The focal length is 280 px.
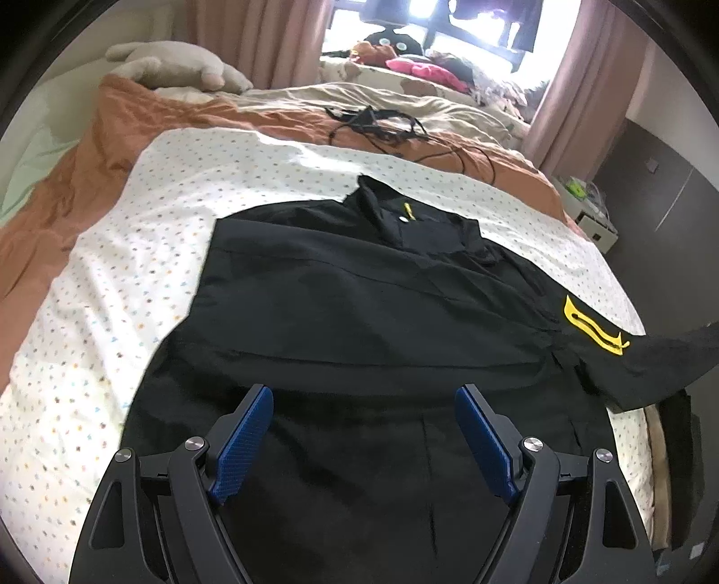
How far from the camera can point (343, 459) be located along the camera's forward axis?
0.203 m

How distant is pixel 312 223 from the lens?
37.9 cm

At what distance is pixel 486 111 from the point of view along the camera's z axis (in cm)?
107.9

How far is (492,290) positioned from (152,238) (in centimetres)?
52.9

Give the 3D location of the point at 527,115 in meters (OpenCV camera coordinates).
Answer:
(1.010, -1.212, 1.152)

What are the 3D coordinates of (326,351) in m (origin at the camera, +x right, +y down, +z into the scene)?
(-0.035, 0.038, 0.266)

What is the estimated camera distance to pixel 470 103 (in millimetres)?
1057

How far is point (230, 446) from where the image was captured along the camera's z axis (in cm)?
7.2

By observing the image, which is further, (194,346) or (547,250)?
(547,250)

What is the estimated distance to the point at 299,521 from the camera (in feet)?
0.524

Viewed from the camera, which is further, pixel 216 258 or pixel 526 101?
pixel 526 101

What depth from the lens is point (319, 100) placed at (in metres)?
0.731

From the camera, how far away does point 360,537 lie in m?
0.161

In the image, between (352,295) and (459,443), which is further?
(352,295)

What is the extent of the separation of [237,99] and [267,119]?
33.8cm

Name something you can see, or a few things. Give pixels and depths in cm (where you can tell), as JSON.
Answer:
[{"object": "orange blanket", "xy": [134, 117]}, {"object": "white sheet", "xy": [112, 314]}, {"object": "shirt", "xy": [359, 324], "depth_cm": 29.5}]

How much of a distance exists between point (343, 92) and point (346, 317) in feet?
3.098

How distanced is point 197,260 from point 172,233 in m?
0.089
